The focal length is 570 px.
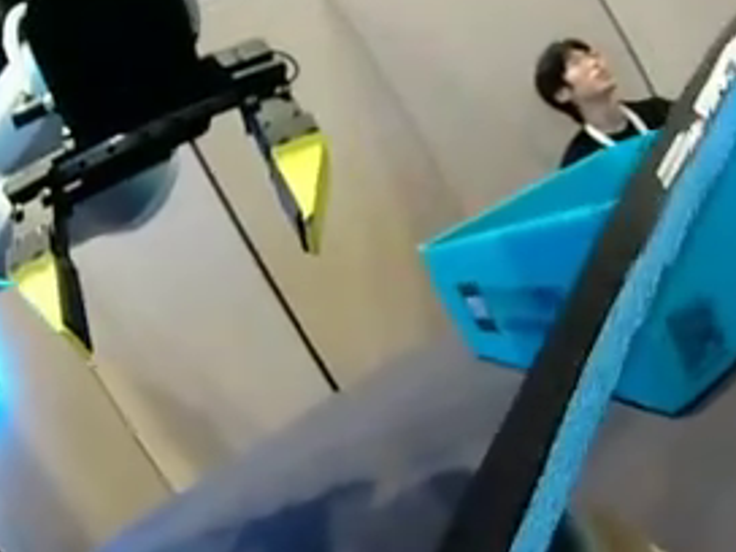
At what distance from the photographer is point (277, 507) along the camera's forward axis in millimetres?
544

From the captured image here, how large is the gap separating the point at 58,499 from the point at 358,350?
1235 mm

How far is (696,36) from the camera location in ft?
5.317

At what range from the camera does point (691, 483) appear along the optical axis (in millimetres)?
248

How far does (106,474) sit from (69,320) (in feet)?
6.394

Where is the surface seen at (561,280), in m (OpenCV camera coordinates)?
(0.131, 0.001, 0.373)

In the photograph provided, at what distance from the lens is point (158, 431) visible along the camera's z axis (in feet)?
5.899

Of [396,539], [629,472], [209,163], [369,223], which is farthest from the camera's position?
[369,223]

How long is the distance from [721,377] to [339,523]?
1.035 ft

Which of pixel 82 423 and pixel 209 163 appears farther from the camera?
pixel 82 423

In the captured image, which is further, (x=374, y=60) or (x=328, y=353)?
(x=374, y=60)

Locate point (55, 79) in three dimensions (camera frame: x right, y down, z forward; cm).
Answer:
(-13.4, -8.8, 20.8)

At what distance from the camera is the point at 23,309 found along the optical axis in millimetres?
1754

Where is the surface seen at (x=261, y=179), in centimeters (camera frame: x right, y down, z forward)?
(-31.0, -28.2, 162.2)

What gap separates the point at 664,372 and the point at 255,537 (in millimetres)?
396

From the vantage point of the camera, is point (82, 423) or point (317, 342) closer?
point (317, 342)

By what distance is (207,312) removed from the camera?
1.653m

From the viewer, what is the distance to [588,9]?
170.4 cm

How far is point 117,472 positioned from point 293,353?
84.6 cm

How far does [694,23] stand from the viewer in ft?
5.284

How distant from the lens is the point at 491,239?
448 mm

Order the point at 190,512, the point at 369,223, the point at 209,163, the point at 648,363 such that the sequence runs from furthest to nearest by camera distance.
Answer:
1. the point at 369,223
2. the point at 209,163
3. the point at 190,512
4. the point at 648,363

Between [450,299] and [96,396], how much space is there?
1631mm
